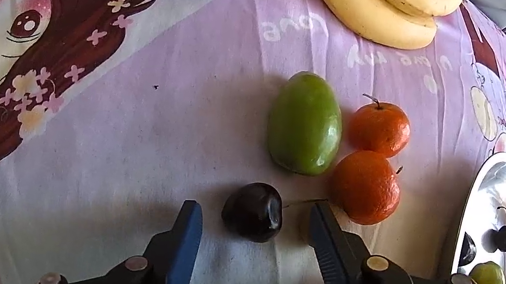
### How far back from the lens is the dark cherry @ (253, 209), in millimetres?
Seen from the camera, the dark cherry @ (253, 209) lies at a depth of 125mm.

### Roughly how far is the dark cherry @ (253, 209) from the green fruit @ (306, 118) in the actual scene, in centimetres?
From the dark cherry @ (253, 209) to the green fruit @ (306, 118) it is 4.7cm.

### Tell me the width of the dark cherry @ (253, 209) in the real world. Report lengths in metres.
A grasp on the dark cherry @ (253, 209) requires a jaw opening of about 0.026m.

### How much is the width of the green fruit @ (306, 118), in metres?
The true width of the green fruit @ (306, 118) is 0.036m.

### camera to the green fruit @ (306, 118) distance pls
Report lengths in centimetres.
Along the camera's viewing axis, the green fruit @ (306, 118) is 13.2cm out.

